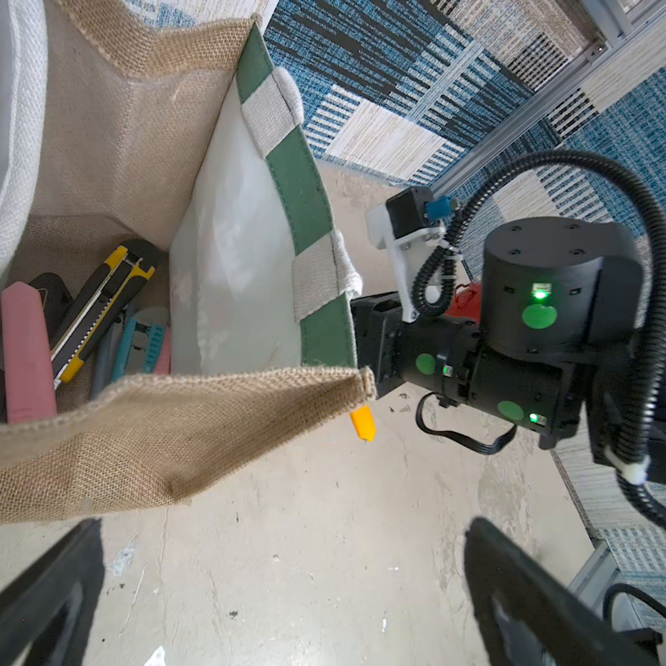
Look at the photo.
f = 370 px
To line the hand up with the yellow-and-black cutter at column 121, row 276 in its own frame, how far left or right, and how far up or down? Left 0.149 m, down 0.029 m.
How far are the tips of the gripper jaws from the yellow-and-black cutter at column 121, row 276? 0.300 m.
